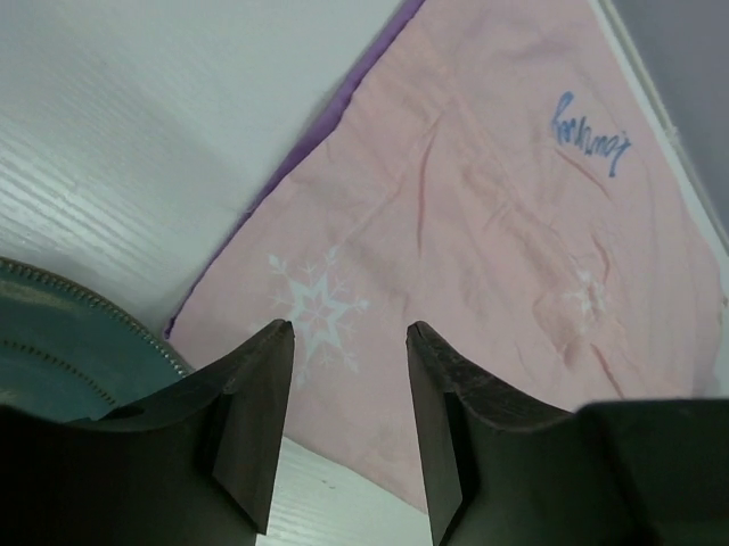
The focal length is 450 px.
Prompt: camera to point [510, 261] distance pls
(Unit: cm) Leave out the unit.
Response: 32.0

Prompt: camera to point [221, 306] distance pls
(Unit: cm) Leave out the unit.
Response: 20.3

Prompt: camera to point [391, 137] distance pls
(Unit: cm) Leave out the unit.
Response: 25.8

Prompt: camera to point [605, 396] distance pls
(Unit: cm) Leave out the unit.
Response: 39.8

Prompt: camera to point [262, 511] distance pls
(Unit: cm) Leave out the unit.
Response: 10.8

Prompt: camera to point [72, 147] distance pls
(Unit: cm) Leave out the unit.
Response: 17.1

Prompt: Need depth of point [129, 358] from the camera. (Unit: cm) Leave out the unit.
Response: 17.1

